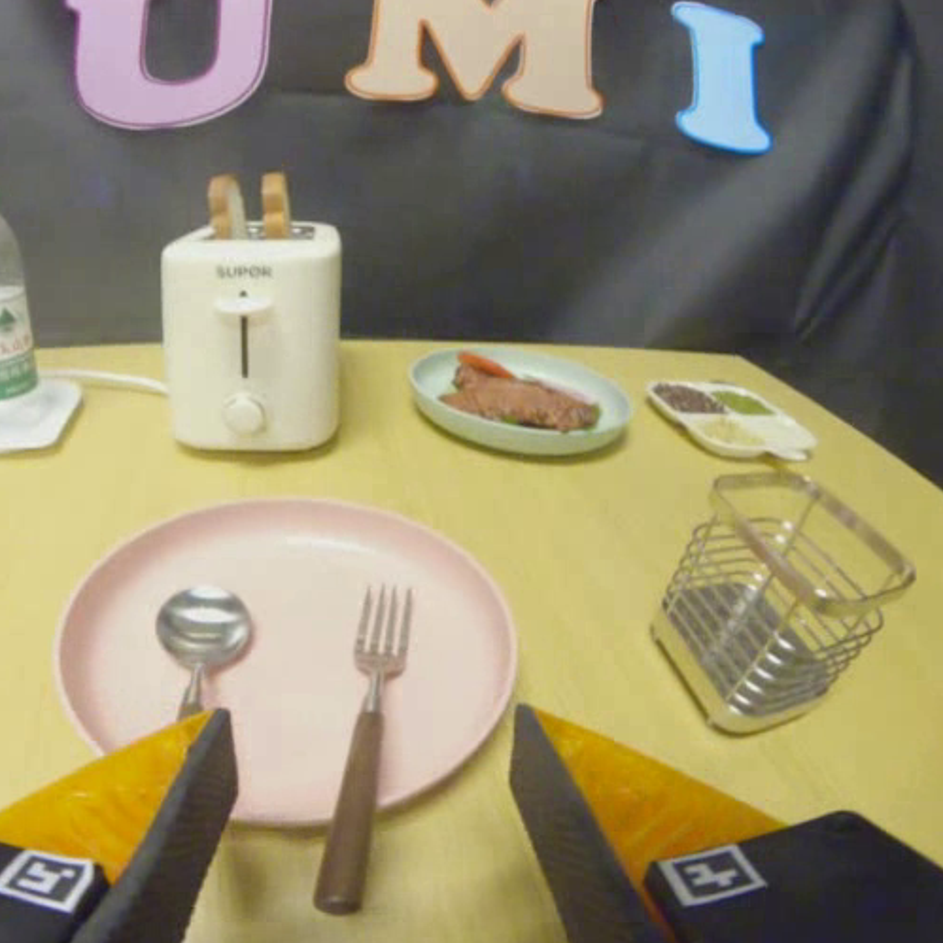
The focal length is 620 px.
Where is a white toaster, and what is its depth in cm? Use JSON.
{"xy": [250, 286], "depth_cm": 38.4}
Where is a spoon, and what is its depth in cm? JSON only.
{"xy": [199, 626], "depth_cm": 27.4}
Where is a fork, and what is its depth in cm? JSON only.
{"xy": [384, 626], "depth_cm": 30.2}
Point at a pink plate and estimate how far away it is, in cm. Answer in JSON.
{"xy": [291, 554], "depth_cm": 34.4}
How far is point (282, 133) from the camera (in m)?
0.666
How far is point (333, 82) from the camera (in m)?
0.629
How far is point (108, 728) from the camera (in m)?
0.219
